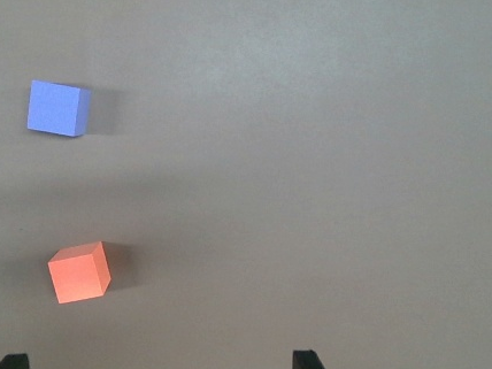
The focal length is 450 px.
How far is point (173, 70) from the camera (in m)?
0.608
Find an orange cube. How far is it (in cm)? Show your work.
Pixel: (79, 273)
Edge pixels: (51, 278), (110, 267)
Size in pixels = sqrt((110 - 51)**2 + (278 - 267)**2) = 60 px
Actual size ~ 8.4 cm
Depth = focal length * actual size / size in pixels = 450 * 8.4 / 60 = 63.0 cm
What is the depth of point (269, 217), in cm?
64.9
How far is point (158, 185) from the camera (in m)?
0.642
